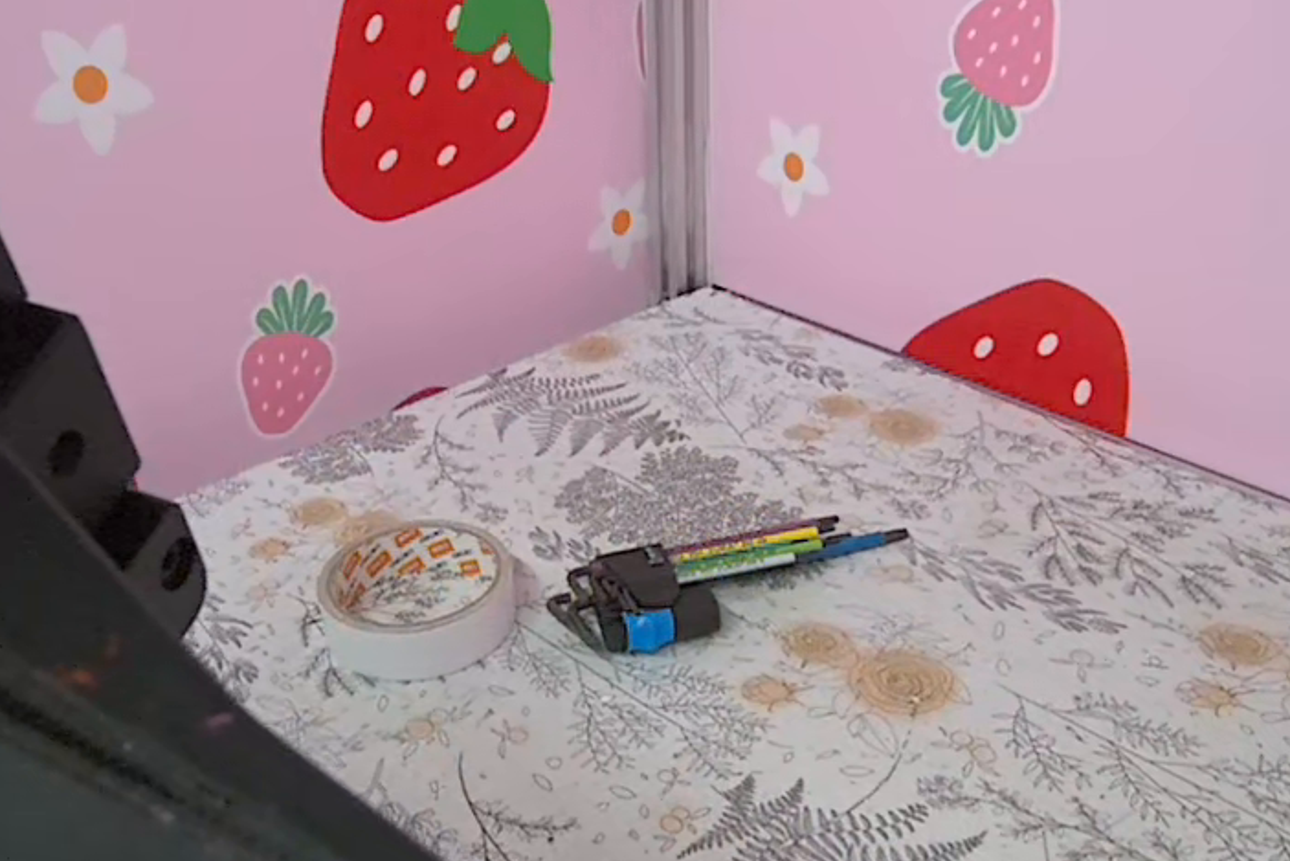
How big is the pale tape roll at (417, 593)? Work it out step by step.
Actual size ≈ 8.9 cm
Opposite edges: (325, 623), (514, 576)
Size in the image = √((514 − 325)² + (623 − 576)²) = 195 px
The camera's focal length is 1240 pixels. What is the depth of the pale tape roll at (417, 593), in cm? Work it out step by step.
Depth = focal length × actual size ÷ size in the image = 1240 × 8.9 ÷ 195 = 56.6 cm
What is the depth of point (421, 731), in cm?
51.6
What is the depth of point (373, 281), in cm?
80.9
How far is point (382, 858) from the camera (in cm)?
10.6
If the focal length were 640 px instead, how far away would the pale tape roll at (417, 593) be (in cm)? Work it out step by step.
Depth = focal length × actual size ÷ size in the image = 640 × 8.9 ÷ 195 = 29.2 cm
